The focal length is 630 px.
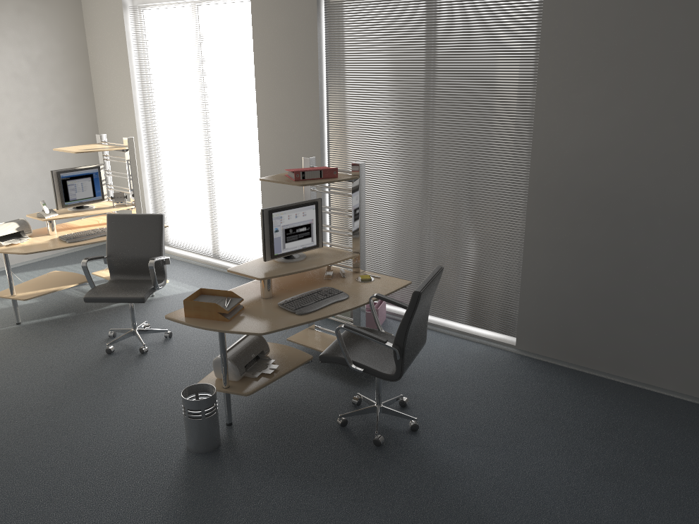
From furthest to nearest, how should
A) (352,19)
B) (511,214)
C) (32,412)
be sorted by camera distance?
1. (352,19)
2. (511,214)
3. (32,412)

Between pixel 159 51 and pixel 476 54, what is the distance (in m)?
3.79

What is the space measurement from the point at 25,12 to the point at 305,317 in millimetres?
5398

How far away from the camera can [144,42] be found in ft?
22.9

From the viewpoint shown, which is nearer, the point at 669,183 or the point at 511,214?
the point at 669,183

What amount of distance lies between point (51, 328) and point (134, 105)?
2943 mm

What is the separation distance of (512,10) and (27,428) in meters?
4.39

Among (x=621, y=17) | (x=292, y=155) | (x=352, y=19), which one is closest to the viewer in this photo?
(x=621, y=17)

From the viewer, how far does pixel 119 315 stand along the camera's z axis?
5.88 m

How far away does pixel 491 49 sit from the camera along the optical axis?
464cm

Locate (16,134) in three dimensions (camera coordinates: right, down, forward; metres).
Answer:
(-3.76, -1.44, 7.06)

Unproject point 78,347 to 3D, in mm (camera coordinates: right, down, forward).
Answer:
(-2272, 716, 5242)

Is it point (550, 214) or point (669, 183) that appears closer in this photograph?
point (669, 183)

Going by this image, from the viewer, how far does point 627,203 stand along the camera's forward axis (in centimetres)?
427

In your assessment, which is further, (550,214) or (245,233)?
(245,233)

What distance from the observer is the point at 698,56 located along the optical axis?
3.81 m

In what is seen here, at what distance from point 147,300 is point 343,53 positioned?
3.05 meters

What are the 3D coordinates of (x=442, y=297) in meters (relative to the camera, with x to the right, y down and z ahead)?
(0.81, 0.31, 5.47)

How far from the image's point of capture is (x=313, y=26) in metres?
5.47

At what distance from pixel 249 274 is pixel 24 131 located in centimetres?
445

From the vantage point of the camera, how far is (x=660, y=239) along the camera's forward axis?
420cm

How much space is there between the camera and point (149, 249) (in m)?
5.26

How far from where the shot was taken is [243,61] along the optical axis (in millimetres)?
6318
